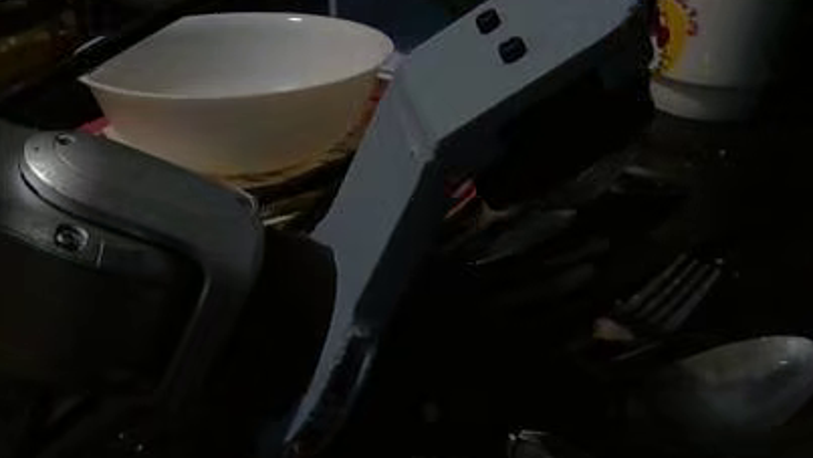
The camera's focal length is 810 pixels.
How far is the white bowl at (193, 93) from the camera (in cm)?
37.4
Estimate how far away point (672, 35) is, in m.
0.49
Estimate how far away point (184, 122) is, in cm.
36.3
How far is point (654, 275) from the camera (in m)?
0.33
